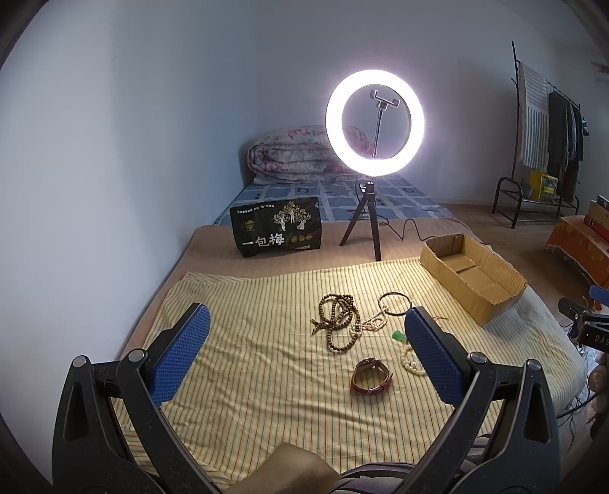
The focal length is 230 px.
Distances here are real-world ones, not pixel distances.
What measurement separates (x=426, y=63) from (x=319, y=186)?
1.459 meters

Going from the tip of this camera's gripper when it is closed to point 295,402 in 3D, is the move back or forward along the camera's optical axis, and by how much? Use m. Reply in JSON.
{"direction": "forward", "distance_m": 0.148}

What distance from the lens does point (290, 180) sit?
1.340 m

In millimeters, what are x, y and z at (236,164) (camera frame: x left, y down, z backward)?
(376, -417, -1207)

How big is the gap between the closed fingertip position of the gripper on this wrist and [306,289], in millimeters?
381

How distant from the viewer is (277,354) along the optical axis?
14.10 inches

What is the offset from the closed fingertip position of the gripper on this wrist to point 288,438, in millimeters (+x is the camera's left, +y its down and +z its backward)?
(21, 229, -98)

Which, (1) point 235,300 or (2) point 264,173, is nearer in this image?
(1) point 235,300

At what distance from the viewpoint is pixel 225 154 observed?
102.7 centimetres

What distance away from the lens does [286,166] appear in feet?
4.275

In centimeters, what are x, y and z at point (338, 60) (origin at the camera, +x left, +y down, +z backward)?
(-25.5, -135.5, -136.7)

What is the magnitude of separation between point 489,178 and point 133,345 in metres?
2.728

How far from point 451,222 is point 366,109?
122.4 cm

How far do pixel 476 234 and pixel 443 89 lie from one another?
1229 millimetres

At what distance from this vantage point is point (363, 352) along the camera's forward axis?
353 mm

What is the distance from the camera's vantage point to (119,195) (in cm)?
37.7

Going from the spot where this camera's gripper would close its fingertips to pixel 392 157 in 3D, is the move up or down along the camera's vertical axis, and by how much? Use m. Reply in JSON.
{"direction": "up", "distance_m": 0.239}

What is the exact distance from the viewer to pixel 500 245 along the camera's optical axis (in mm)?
1207

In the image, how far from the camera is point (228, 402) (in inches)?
10.78

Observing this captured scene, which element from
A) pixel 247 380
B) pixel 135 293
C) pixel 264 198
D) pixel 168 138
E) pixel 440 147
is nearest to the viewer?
pixel 247 380

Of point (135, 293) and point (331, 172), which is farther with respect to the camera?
point (331, 172)

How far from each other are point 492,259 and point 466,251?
96mm

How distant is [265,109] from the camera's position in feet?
5.124

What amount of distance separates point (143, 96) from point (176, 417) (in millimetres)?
670

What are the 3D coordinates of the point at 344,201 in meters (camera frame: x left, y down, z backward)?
(-0.181, -0.181, -1.058)

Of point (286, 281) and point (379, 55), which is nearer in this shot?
point (286, 281)

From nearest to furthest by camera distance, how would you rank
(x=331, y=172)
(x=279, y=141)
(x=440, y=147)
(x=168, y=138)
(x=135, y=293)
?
(x=135, y=293), (x=168, y=138), (x=279, y=141), (x=331, y=172), (x=440, y=147)
